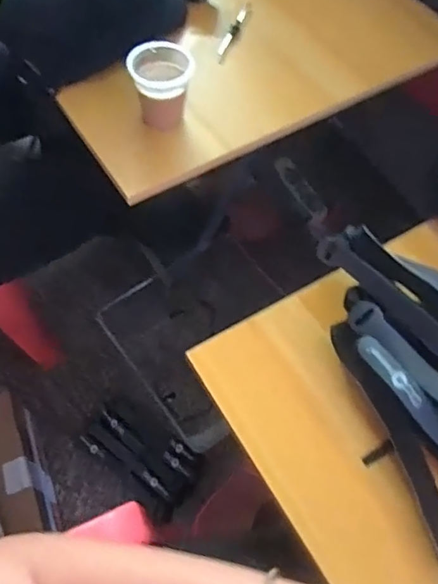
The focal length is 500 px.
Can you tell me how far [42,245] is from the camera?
0.710 meters

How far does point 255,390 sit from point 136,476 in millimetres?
507

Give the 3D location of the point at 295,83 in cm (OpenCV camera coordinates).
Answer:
(11.7, -31.9, 77.6)

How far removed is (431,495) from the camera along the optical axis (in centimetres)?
40.6

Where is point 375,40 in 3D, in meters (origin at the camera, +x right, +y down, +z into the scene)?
(0.251, -0.405, 0.820)

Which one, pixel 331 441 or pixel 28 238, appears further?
pixel 28 238

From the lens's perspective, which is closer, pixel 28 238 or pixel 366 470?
pixel 366 470

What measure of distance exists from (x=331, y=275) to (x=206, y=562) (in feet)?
0.966

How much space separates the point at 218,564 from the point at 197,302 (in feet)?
2.488

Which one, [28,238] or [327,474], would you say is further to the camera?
[28,238]

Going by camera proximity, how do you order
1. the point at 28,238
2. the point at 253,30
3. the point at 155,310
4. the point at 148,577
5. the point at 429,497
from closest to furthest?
the point at 148,577 → the point at 429,497 → the point at 28,238 → the point at 253,30 → the point at 155,310

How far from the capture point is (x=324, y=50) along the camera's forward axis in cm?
82.0

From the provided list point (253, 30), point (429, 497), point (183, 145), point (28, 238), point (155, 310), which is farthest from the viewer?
point (155, 310)

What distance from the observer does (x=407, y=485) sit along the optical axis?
413 mm

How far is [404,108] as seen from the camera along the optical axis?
118.2 cm

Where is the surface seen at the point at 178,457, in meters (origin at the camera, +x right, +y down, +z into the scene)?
(-0.070, 0.283, 0.860)

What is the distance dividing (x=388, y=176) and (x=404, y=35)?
18.28 inches

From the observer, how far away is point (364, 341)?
16.78 inches

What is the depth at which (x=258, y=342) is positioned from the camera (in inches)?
18.53

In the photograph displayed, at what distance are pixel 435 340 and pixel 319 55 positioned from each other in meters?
0.563

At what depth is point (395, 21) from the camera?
816 mm

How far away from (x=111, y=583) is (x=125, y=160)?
0.397 m

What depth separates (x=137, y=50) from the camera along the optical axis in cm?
52.2
